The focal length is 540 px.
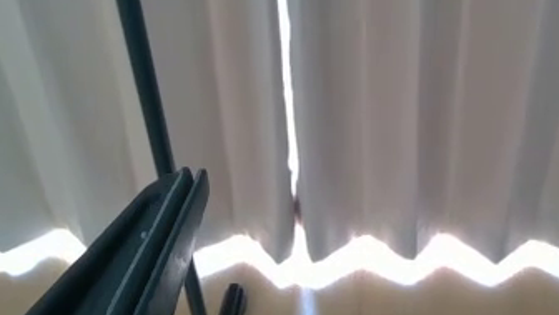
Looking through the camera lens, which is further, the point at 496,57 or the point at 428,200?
the point at 428,200

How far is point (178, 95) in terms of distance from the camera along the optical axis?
0.950 m

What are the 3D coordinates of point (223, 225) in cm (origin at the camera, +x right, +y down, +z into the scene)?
(-10.7, 13.7, 110.5)

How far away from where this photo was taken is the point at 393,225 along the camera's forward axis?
100.8 centimetres

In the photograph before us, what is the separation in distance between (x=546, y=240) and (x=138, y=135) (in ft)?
2.598

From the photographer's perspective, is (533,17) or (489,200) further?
(489,200)

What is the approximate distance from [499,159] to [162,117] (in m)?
0.580

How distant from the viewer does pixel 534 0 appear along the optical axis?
0.760 meters

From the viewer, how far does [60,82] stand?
0.976m

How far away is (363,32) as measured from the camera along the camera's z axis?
847mm

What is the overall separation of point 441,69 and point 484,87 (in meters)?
0.080

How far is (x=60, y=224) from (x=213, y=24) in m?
0.562

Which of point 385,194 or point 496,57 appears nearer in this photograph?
point 496,57

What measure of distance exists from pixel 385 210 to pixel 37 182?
2.223ft

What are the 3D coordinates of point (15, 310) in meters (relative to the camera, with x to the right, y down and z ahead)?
(-0.487, 0.289, 1.075)

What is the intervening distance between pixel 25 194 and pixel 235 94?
50.0 cm

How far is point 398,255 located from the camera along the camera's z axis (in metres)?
1.040

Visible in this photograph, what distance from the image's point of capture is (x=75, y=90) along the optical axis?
98.6cm

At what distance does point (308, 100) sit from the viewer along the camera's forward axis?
89.9cm

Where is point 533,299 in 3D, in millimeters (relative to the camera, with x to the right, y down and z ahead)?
(479, 266, 955)

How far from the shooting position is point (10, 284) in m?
1.135
